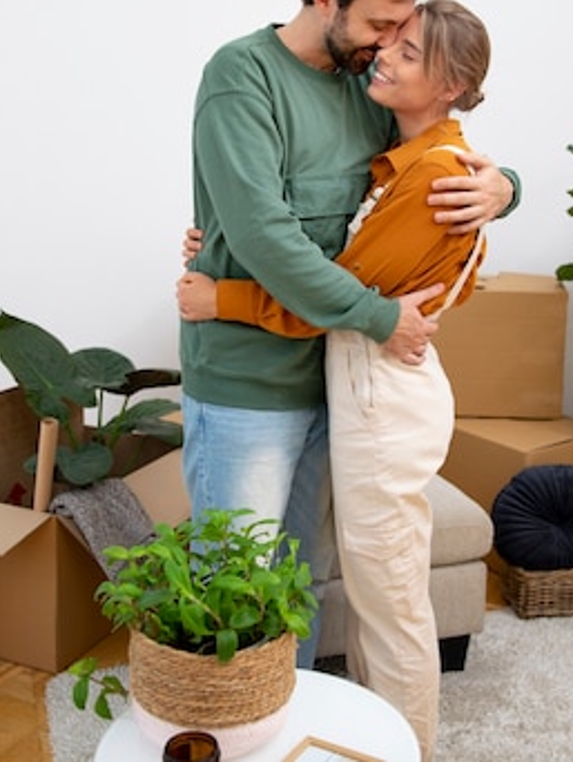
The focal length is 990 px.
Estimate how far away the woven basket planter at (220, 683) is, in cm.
114.6
